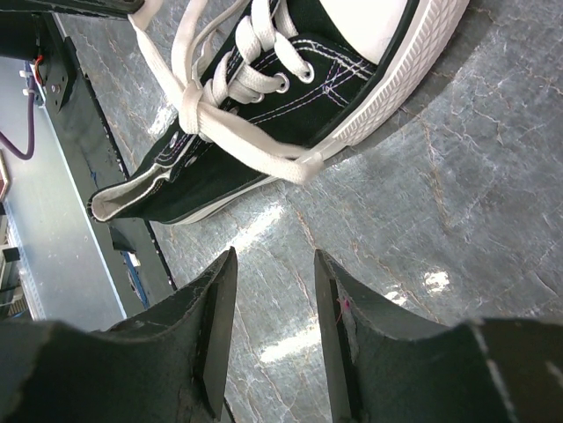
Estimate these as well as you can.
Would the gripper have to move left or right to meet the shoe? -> Right
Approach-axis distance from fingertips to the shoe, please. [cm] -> 6.3 cm
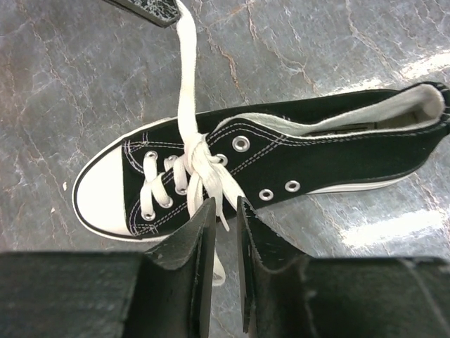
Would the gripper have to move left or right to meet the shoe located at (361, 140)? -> Right
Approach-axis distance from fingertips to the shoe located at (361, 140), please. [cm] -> 2.4 cm
